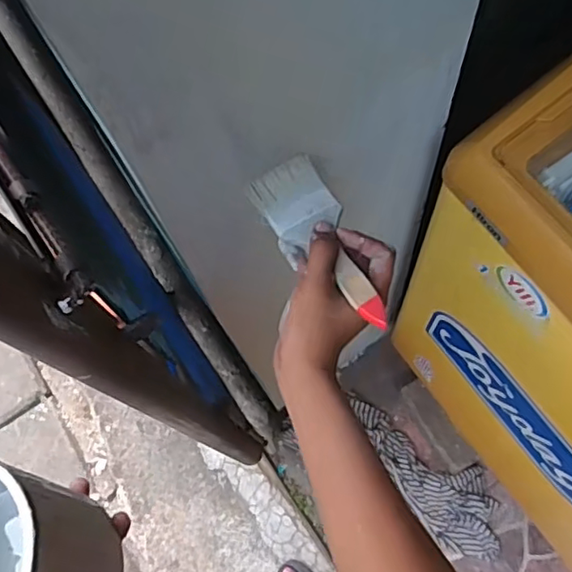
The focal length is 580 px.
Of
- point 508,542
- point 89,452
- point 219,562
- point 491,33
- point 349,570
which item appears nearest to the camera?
point 349,570

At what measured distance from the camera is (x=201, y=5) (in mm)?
402

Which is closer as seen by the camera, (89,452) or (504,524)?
(504,524)

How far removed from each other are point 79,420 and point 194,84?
4.769ft

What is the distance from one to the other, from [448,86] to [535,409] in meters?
0.469

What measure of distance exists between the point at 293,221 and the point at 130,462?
1.201 metres

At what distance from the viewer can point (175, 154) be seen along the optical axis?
0.452m

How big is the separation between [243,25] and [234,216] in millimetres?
169

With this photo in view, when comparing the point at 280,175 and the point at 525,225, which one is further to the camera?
the point at 525,225

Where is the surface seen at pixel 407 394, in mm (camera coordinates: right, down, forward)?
(263, 236, 1270)

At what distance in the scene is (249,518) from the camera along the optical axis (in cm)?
137.6

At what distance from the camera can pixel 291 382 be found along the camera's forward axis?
45.2cm

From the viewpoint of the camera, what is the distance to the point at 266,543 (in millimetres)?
1343

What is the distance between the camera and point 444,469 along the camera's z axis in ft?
4.039

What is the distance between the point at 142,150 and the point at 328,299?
180 mm

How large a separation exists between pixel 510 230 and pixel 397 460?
2.569 feet

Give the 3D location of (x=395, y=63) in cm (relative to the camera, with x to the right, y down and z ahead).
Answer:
(9.6, -19.5, 52.1)

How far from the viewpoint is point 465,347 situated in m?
0.892

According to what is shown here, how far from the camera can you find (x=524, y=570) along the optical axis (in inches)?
46.66

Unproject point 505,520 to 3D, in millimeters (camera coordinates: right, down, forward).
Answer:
(458, 489, 1213)

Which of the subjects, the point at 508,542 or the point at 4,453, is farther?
the point at 4,453

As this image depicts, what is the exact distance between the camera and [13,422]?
1691mm

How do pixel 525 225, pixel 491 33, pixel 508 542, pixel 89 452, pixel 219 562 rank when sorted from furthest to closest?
pixel 89 452 > pixel 219 562 > pixel 508 542 > pixel 491 33 > pixel 525 225
